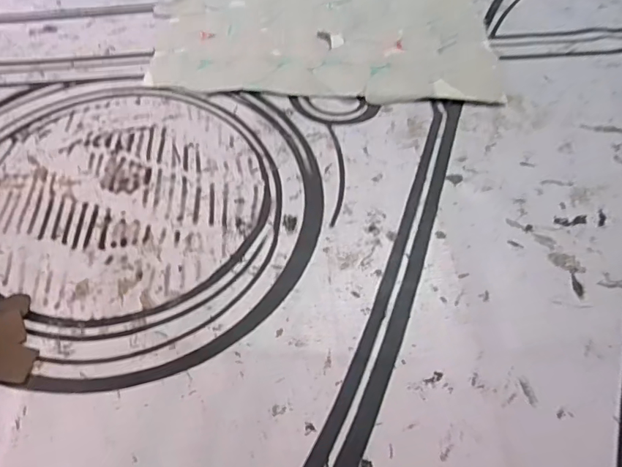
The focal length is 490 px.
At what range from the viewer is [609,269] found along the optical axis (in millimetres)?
409

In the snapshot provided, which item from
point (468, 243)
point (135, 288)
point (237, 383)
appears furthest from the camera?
point (468, 243)

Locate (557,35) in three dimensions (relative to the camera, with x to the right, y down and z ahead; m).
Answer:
(0.276, -0.226, 0.612)

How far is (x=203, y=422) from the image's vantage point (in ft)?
1.024

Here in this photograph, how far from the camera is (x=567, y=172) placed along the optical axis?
471 mm

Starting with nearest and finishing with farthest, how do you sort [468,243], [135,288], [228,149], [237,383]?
[237,383]
[135,288]
[468,243]
[228,149]

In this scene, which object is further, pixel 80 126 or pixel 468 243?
pixel 80 126

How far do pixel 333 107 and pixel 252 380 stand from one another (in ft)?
0.992

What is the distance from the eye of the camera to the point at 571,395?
347 millimetres

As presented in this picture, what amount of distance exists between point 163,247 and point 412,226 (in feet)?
0.680

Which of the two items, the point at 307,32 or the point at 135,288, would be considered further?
the point at 307,32

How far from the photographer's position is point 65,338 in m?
0.339

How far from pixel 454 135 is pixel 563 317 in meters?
0.197

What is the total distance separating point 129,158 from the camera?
17.95 inches

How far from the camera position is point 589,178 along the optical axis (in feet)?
1.532

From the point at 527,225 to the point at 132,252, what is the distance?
1.068 feet

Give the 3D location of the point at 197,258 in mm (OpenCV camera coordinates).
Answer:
(-94, 20, 391)

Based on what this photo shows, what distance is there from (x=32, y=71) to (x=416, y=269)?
0.478 m

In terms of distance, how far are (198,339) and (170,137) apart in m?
0.223

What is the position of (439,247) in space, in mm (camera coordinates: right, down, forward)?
(100, 12, 413)

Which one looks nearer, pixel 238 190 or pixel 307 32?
pixel 238 190

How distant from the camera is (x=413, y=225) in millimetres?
425

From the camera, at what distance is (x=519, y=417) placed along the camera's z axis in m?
0.331
